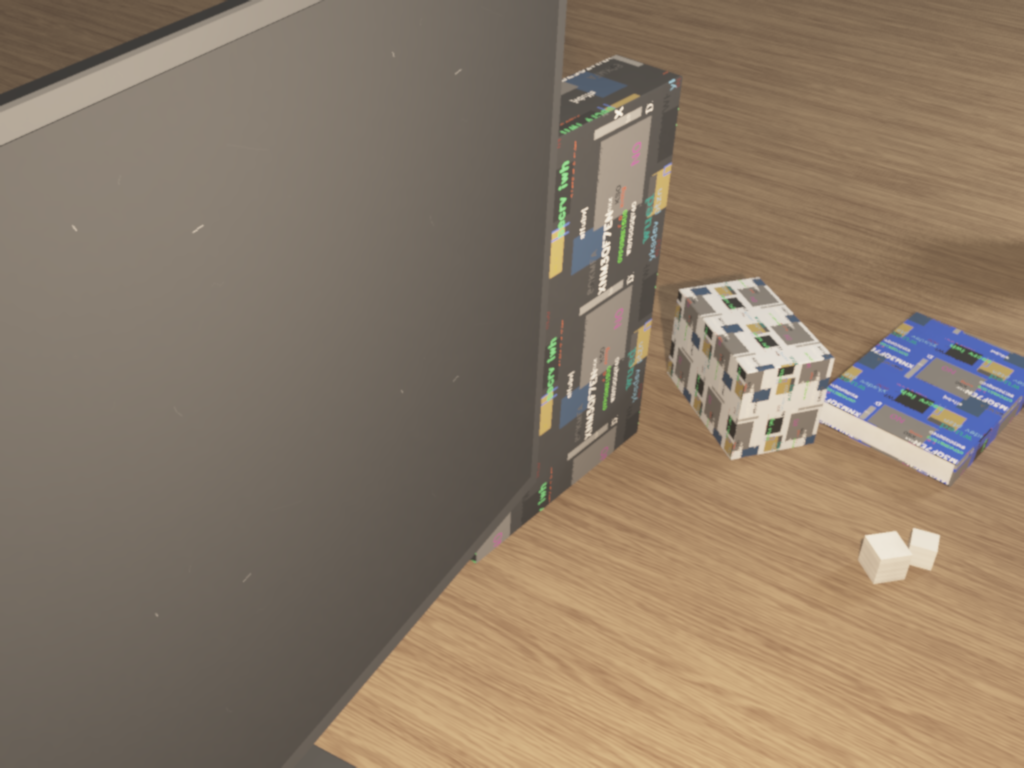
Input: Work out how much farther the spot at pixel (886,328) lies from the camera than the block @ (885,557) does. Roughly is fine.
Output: 26 centimeters
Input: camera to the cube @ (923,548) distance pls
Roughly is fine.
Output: 80 centimeters
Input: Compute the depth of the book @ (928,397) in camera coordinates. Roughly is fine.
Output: 93 centimeters
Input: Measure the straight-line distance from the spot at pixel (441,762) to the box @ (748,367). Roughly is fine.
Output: 36 centimeters
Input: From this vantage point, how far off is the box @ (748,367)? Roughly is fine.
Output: 85 centimeters
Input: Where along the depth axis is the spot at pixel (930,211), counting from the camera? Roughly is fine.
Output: 123 centimeters
